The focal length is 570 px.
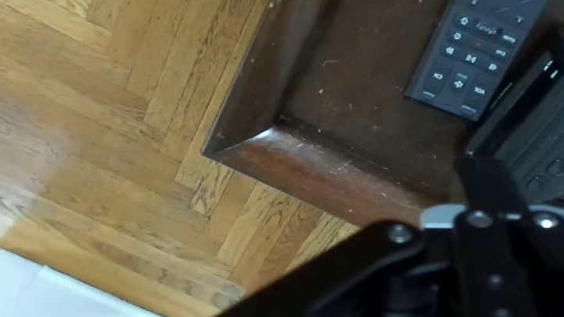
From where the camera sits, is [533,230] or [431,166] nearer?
[533,230]

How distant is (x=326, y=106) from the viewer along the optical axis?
35.0 cm

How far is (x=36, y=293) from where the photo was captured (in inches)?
59.26

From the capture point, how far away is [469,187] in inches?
5.54

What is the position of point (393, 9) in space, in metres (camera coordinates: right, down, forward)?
(0.061, -0.082, 0.308)

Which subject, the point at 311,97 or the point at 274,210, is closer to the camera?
the point at 311,97

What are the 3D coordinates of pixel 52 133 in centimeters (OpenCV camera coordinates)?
(-48.0, -5.5, 131.0)

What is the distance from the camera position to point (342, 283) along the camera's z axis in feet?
0.340

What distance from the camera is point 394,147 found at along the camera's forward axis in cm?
35.6

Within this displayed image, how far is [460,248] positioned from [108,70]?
115.5 centimetres

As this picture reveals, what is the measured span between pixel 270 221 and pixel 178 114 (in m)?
0.321

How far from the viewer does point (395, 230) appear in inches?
4.62

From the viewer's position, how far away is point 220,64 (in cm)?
112.2

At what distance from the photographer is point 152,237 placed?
4.687 ft

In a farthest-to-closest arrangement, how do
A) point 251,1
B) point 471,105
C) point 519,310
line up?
point 251,1 → point 471,105 → point 519,310

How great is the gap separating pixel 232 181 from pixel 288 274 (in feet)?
3.877

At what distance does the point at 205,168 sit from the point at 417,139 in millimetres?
963

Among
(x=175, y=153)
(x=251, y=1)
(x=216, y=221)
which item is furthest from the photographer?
(x=216, y=221)

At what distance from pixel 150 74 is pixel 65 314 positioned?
678 mm

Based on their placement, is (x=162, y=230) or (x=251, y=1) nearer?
(x=251, y=1)

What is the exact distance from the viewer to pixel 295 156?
1.161ft

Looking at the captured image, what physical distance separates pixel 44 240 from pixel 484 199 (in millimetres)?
1512

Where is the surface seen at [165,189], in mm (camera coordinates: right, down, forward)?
(-253, 68, 1335)
